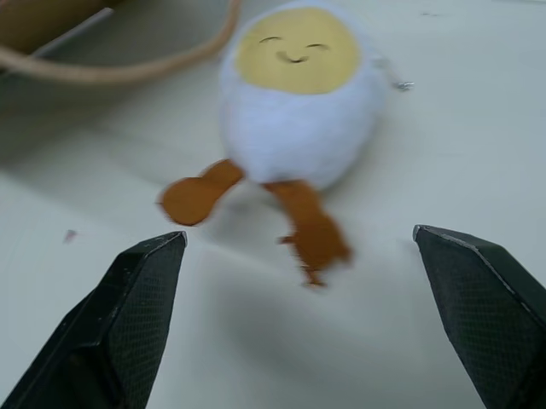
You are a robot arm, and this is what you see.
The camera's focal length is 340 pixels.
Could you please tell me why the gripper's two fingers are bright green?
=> The gripper's two fingers are actually black rather than bright green.
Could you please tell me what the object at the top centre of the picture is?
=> It is a small, round white plush toy with a smiling yellow face and brown legs.
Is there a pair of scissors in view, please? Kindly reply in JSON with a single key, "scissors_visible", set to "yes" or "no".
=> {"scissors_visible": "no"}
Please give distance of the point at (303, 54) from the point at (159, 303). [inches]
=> The real-world distance between the point at (303, 54) and the point at (159, 303) is approximately 4 inches.
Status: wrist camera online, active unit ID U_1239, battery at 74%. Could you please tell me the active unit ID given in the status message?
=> The active unit ID is U_1239.
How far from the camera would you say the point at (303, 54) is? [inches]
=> From where the picture was taken, the point at (303, 54) is about 5 inches away.
